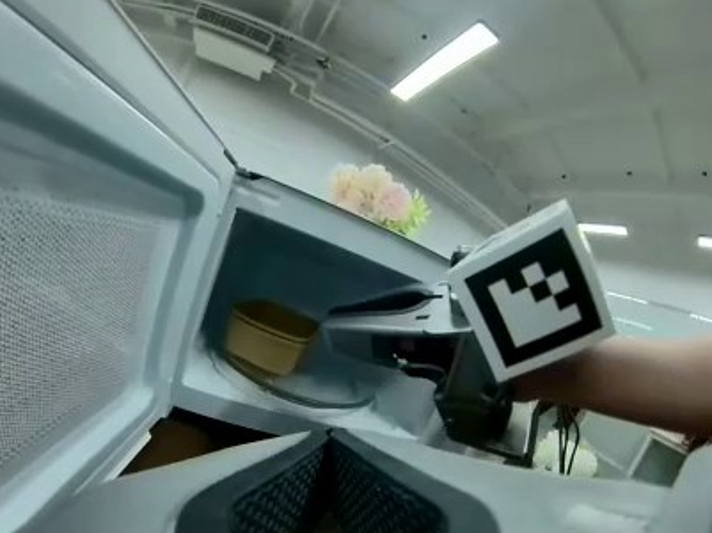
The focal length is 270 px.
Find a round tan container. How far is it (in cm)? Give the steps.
Pixel: (270, 338)
Opposite edges: (228, 320), (305, 356)
Size in pixels = √((305 - 228)² + (356 - 320)²) = 85 px
Actual size ≈ 10.7 cm
Distance = focal length · actual size / size in pixels = 270 · 10.7 / 85 = 34.0 cm
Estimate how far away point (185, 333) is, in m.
0.219
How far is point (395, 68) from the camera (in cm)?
268.9
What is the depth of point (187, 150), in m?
0.123
